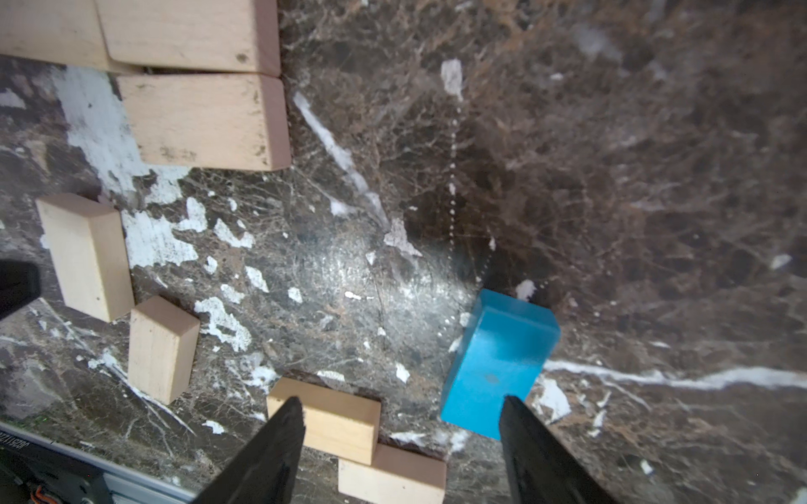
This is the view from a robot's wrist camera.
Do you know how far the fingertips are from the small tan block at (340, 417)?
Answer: 6.4 centimeters
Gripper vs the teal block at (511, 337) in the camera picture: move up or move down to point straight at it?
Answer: up
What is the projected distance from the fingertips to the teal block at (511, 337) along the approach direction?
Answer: 2.1 centimeters
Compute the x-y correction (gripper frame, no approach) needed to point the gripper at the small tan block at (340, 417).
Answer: 3.1 centimeters to the left / 4.6 centimeters down
